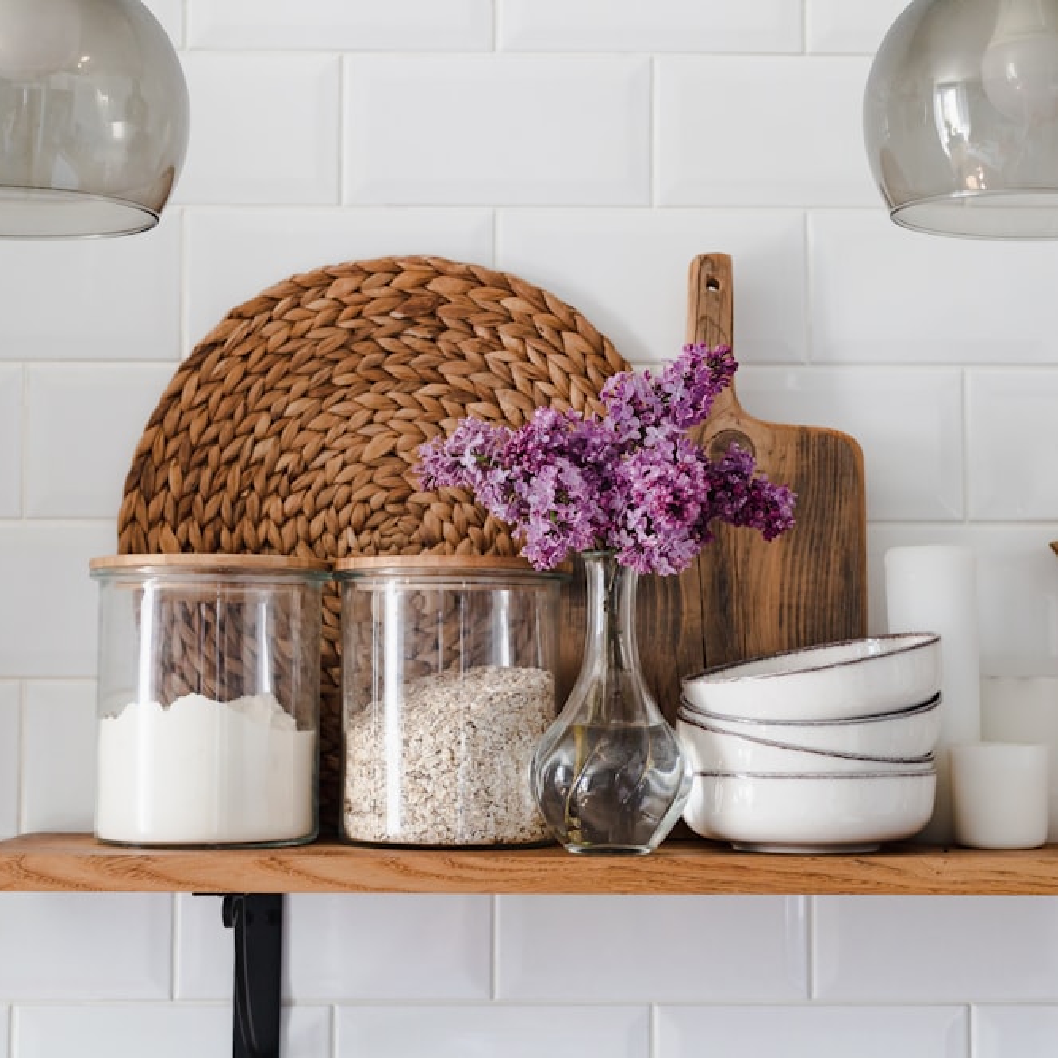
How far would I have to move to get from the stacked white bowl at (816, 744) to the white pillar candle at (955, 621) in a straight line? Reply in plain English. Taking depth into account, the stacked white bowl at (816, 744) and the white pillar candle at (955, 621) are 0.16 m apart.
Set the gripper width for the stacked white bowl at (816, 744): how wide is it? Reply in plain English. Edge to edge, the stacked white bowl at (816, 744) spans 0.15 m.
Estimate the distance between the camera and the white pillar candle at (955, 621). Reply in plain English. The distance between the lens and the white pillar candle at (955, 621) is 1.48 m.
